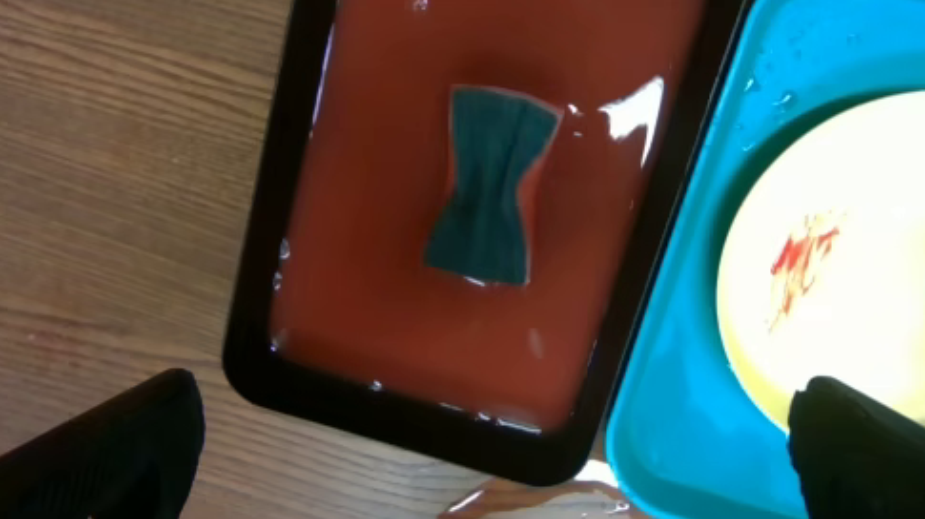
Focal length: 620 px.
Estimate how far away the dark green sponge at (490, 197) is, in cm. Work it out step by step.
True size ≈ 9.2 cm
Opposite edges: (477, 280), (508, 90)
Size in the image = √((508 - 477)² + (280 - 90)²) = 193 px
Distance from the camera = focal length × true size / size in the image = 620 × 9.2 / 193 = 29.6 cm
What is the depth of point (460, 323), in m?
0.330
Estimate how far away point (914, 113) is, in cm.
28.4
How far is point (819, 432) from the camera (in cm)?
8.9
